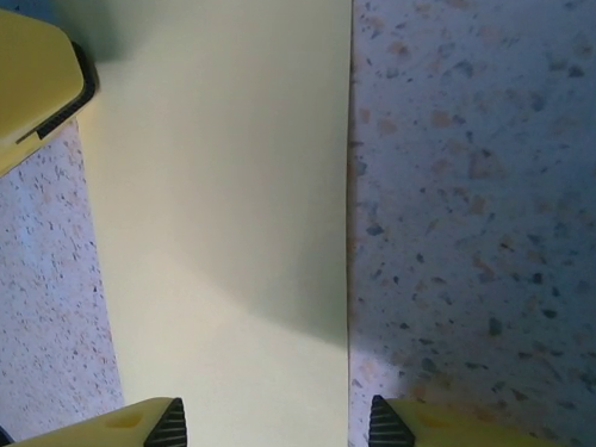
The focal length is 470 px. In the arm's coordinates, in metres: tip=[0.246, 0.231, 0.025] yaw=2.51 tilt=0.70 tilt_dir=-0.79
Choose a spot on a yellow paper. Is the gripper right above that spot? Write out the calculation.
Yellow paper: at (212, 131)
Spot straight below the gripper: (330, 375)
Offset right in the image ≈ -0.033 m
Offset up in the image ≈ 0.052 m
Image right, in the arm's axes = (cos(yaw), sin(yaw)) = (cos(2.51), sin(2.51)) = (-0.807, 0.590)
Image up, in the arm's axes = (-sin(yaw), cos(yaw)) = (-0.590, -0.807)
Move = offset right × image right + offset up × image up = -0.033 × (-0.807, 0.590) + 0.052 × (-0.590, -0.807) = (-0.004, -0.061) m
Target = tip + move = (0.246, 0.231) + (-0.004, -0.061) = (0.242, 0.170) m
Length of the move = √((-0.004)² + (-0.061)²) = 0.061 m
Lined up (within 0.02 m)? 0.061 ≥ 0.02, so no
